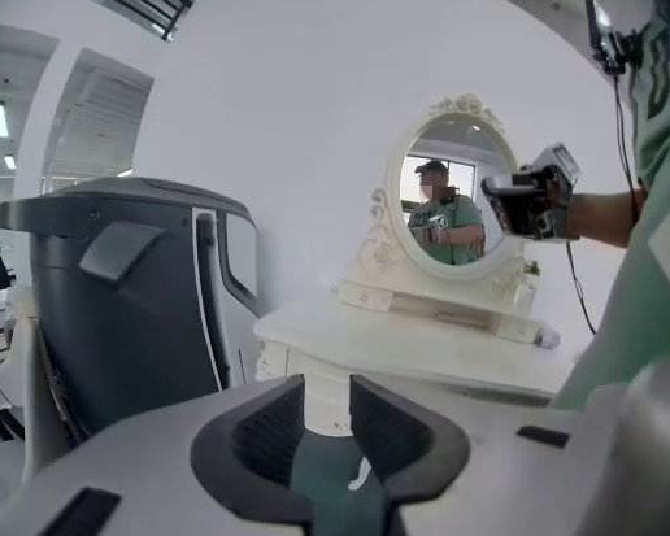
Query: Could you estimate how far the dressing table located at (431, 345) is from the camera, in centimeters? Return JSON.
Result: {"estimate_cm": 44.4}
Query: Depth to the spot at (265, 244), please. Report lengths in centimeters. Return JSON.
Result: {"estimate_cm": 86.3}
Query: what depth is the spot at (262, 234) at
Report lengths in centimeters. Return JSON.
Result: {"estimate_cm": 86.0}
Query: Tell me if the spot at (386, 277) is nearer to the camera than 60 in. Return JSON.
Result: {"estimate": true}
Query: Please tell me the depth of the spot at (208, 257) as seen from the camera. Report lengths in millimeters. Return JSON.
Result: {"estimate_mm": 433}
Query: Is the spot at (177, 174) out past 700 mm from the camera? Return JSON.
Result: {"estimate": true}
